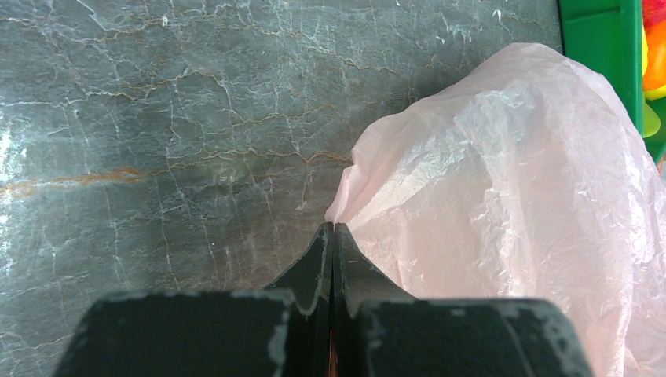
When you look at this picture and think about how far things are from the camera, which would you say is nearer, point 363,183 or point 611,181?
point 363,183
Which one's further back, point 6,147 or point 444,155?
point 444,155
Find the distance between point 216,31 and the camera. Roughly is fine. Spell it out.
one hundred forty-nine millimetres
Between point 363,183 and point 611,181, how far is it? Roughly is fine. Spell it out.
one hundred forty-one millimetres
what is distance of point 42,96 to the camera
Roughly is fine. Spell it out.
one hundred nineteen millimetres
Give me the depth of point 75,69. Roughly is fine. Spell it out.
one hundred twenty-three millimetres
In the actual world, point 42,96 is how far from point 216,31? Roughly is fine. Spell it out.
sixty-nine millimetres
